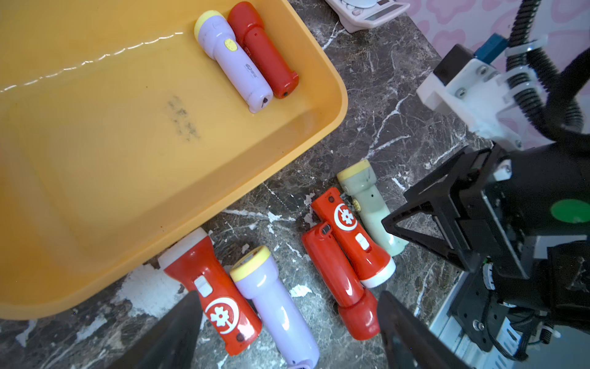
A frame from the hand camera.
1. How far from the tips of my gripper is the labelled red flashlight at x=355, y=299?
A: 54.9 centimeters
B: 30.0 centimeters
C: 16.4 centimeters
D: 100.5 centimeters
C: 16.4 centimeters
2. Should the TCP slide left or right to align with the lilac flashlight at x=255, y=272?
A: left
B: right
A: left
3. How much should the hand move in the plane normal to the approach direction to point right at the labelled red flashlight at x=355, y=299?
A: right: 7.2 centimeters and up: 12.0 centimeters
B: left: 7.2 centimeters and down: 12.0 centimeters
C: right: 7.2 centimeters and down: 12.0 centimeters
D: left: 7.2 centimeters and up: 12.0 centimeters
C: right: 7.2 centimeters and down: 12.0 centimeters
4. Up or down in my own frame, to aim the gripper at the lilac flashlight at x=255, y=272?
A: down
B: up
A: down
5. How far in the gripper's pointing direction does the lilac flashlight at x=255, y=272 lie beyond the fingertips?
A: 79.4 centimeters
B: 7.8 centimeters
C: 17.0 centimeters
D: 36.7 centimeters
B: 7.8 centimeters
